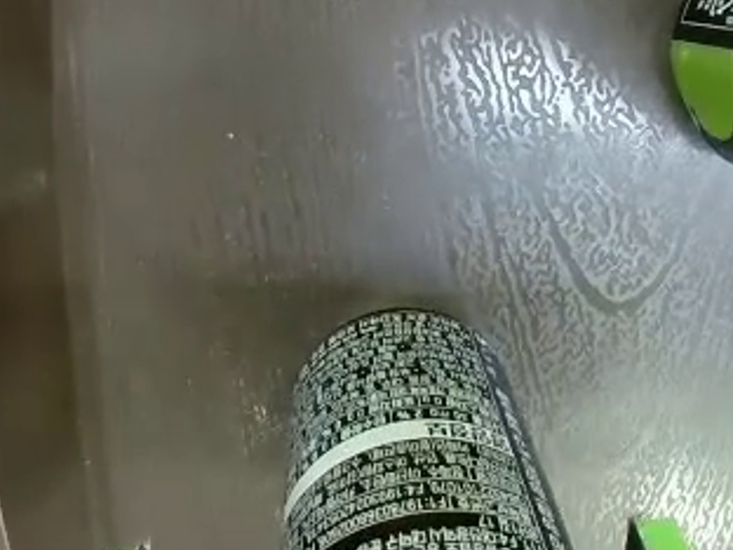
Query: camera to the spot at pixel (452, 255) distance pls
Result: 19.8cm
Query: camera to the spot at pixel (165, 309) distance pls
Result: 19.8cm
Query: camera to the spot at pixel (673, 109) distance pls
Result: 18.8cm
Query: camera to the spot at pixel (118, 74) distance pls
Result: 17.8cm
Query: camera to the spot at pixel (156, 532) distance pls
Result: 22.1cm
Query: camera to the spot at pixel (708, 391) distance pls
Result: 21.7cm
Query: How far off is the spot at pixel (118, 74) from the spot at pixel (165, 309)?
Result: 5.6cm
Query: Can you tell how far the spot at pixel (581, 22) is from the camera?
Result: 18.0cm
